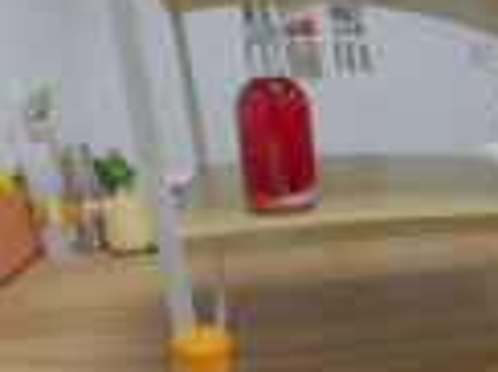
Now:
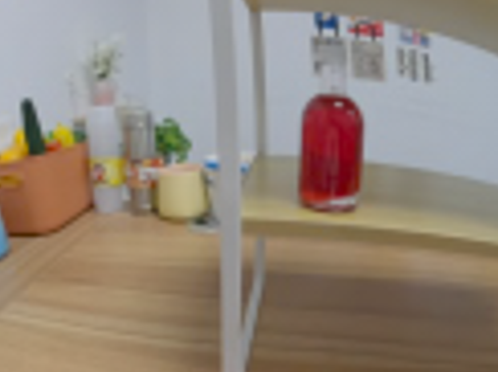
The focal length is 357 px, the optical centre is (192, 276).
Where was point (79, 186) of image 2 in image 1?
[25, 231]
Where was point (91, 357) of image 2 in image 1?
out of view
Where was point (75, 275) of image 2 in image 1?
[29, 327]
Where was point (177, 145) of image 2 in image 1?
[123, 176]
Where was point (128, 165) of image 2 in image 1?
[71, 202]
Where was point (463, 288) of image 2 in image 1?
[441, 270]
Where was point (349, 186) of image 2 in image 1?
[302, 179]
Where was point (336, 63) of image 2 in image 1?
[267, 41]
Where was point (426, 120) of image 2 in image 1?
[371, 110]
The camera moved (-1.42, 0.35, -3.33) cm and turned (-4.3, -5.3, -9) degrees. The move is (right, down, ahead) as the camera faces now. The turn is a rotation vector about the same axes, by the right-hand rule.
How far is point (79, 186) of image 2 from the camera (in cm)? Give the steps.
In image 1: (25, 231)
Lens distortion: too large to triangulate
Estimated depth ≈ 67.4 cm
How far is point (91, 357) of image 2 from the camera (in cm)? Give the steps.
In image 1: out of view, so can't triangulate
Estimated depth ≈ 33.5 cm
